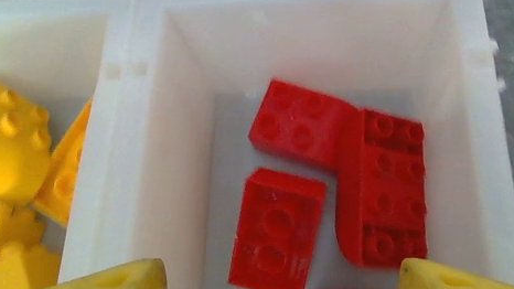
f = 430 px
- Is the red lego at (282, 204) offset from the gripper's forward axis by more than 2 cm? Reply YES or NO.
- YES.
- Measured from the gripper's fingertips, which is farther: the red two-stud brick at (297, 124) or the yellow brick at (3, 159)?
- The yellow brick.
